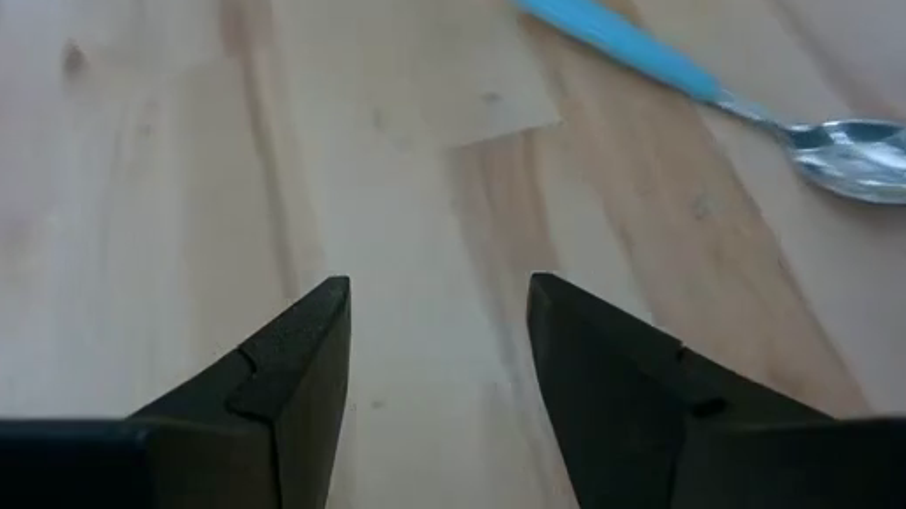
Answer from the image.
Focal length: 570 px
(1) How far in front of the tool tip does the blue-handled spoon at (648, 44) sit along the gripper's pointing direction, ignoring sideways offset?
Solution: 99 millimetres
(2) Compared with the jaws, is the blue-handled spoon at (648, 44) on the left or the right?
Solution: right
(3) image from the wrist: is it up or down to get on the blue-handled spoon at (648, 44)
Solution: up
